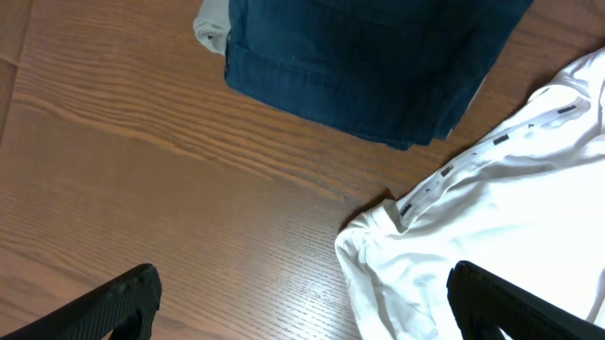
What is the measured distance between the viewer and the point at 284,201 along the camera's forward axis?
333 mm

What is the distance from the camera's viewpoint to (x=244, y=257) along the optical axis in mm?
342

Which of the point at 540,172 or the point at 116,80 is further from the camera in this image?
the point at 116,80

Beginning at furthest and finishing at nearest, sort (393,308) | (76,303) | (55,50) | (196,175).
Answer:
(55,50) → (196,175) → (393,308) → (76,303)

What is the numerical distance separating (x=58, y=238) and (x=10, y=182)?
0.339 feet

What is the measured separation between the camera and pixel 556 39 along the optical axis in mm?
283

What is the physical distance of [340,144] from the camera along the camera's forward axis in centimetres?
32.1

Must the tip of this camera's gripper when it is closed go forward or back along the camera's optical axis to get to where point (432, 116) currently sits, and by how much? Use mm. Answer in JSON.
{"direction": "forward", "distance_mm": 152}

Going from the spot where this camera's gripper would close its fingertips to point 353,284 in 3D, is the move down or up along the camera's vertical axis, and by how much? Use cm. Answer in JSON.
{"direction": "down", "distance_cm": 8.0}

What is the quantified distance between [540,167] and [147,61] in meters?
0.430

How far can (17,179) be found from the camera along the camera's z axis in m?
0.402

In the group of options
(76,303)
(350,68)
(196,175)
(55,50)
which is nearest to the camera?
(76,303)

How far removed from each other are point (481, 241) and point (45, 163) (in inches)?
20.45

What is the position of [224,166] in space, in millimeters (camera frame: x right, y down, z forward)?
(-90, -4, 346)

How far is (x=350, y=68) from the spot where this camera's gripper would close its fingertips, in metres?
0.207

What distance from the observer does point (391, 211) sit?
0.294 meters

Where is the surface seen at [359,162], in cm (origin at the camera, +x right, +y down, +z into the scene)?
(5.7, -0.8, 31.8)

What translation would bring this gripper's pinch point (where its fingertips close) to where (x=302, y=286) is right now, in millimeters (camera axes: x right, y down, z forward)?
(-1, 91, 234)

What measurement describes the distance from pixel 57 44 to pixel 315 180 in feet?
1.237

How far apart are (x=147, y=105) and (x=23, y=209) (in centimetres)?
22.8

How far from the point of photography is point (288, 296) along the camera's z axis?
333 mm

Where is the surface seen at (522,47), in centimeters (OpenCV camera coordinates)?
(20.7, -11.7, 28.8)

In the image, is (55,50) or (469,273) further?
(55,50)

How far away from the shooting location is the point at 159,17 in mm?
362

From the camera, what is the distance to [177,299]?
35.8 centimetres

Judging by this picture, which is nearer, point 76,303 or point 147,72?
point 76,303

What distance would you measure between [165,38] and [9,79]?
0.234 meters
